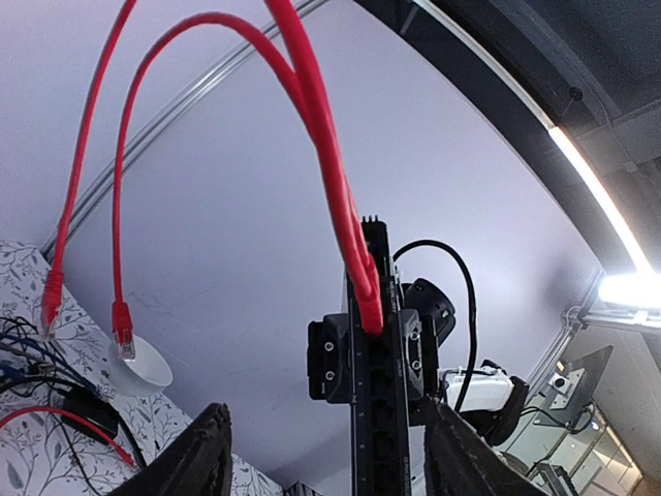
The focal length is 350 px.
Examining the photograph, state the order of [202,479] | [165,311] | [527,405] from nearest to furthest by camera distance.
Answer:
1. [202,479]
2. [165,311]
3. [527,405]

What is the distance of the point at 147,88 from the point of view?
0.551 metres

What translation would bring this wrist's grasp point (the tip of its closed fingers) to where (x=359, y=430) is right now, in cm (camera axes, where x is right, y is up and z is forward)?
(1.4, -3.1, 4.6)

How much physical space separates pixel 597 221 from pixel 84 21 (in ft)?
10.011

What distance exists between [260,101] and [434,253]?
0.496 metres

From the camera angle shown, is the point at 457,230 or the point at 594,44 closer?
the point at 457,230

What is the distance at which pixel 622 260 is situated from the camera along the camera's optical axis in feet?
7.086

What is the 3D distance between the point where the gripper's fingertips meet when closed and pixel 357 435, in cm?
5.9

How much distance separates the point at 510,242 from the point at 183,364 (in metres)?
0.778

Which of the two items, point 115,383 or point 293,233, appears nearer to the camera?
point 115,383

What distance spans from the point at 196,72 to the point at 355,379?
713 millimetres

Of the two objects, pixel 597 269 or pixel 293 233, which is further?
pixel 597 269

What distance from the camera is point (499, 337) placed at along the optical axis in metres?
0.739

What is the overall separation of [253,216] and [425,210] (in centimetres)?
36.2

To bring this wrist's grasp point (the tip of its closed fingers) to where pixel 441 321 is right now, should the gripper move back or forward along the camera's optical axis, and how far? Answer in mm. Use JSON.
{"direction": "forward", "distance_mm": 241}

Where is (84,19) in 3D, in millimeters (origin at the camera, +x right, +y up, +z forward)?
(-316, 291, 317)

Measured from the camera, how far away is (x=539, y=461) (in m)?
0.645

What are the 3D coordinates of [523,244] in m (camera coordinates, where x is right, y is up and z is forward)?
(0.477, -0.003, 0.768)

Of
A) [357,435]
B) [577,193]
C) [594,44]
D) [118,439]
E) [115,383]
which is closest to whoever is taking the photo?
[357,435]

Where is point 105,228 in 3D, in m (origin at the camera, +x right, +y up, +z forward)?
(-0.461, 0.030, 0.634)

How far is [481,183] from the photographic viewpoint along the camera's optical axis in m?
0.768

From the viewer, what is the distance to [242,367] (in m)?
0.659

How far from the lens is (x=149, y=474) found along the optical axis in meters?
0.055

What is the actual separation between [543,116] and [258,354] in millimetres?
2012

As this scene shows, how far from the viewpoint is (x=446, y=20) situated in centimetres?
171.4

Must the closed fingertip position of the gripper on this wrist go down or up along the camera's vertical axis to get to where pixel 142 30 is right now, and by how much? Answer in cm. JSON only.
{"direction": "up", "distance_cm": 38.0}

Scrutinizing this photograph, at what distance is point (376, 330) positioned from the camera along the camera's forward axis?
15.6 cm
